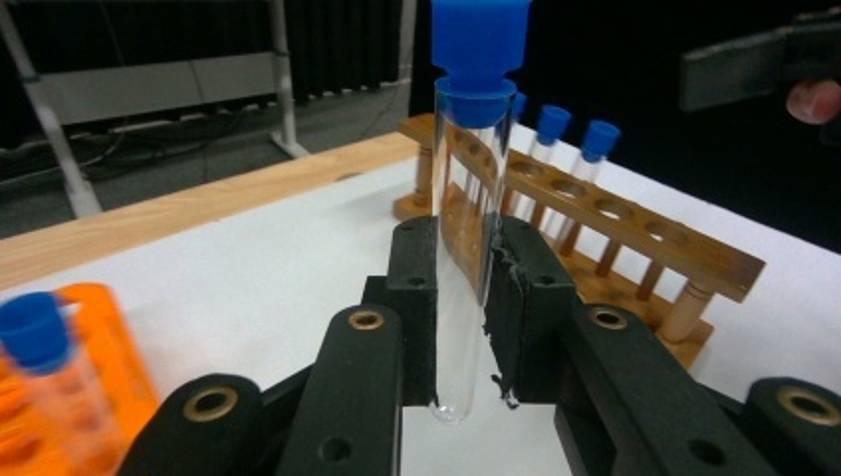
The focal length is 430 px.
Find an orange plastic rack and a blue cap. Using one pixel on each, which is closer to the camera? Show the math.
Orange plastic rack: at (30, 445), depth ≈ 15.0 cm
Blue cap: at (32, 330), depth ≈ 11.1 cm
Compare the depths: 11.1 < 15.0
Closer: blue cap
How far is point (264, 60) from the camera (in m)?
1.606
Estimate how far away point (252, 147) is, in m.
1.802
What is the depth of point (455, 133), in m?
0.066
